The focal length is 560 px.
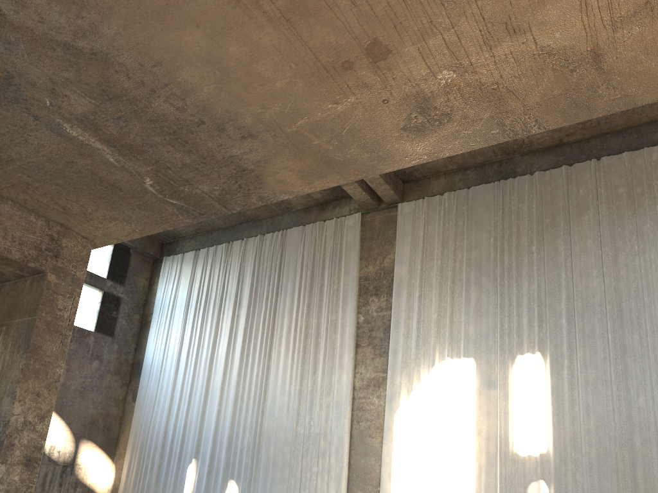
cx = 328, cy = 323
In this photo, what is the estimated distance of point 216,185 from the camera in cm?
527

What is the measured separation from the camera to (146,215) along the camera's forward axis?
5966 mm

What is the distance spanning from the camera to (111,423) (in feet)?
57.8

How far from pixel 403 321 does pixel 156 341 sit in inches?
340

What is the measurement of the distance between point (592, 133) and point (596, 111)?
968 cm

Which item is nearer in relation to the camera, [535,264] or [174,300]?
[535,264]

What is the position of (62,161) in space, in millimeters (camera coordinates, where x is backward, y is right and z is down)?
(-5114, -2412, -1462)

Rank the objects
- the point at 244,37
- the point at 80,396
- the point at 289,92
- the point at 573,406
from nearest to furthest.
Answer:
1. the point at 244,37
2. the point at 289,92
3. the point at 573,406
4. the point at 80,396

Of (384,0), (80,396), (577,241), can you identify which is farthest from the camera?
(80,396)

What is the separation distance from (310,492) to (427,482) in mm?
2967

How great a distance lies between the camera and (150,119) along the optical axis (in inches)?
174

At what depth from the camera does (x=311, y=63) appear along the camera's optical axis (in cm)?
373

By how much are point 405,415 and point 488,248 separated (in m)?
4.23

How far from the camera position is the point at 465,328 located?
12484 mm

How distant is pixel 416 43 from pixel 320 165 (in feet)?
4.99

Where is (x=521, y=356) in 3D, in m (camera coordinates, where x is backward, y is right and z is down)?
(-11.67, 3.98, 0.70)

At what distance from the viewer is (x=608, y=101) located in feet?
12.5

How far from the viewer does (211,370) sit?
16328mm

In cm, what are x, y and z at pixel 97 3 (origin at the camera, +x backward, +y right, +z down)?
(-341, -140, -193)

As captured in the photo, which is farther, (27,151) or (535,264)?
(535,264)

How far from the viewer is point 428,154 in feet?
14.9

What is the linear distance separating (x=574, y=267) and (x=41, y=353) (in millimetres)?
9955
